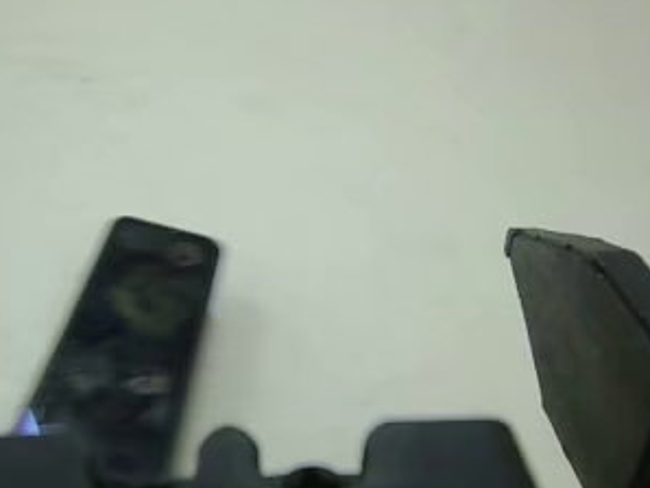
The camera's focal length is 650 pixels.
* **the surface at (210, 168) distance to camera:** 197mm
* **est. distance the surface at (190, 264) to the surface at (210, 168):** 63mm
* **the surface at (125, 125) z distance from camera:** 203mm
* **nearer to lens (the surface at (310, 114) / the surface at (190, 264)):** the surface at (190, 264)
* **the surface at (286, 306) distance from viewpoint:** 160mm
